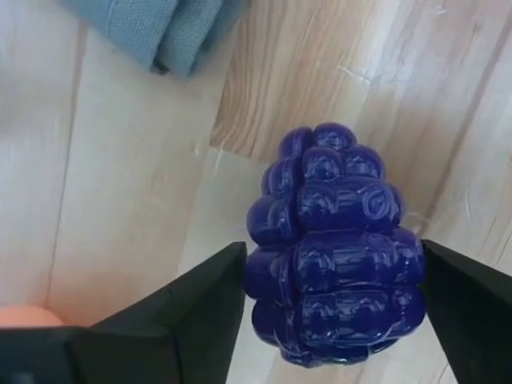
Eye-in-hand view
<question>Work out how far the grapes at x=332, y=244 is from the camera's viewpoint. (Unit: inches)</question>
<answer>~3.1 in.</answer>
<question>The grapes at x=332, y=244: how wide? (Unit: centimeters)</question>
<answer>~4.1 cm.</answer>
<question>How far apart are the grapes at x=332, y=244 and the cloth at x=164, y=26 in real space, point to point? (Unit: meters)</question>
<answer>~0.070 m.</answer>
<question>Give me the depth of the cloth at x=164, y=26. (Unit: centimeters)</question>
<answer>~8.9 cm.</answer>
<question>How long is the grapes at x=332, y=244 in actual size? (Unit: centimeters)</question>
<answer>~6.1 cm.</answer>
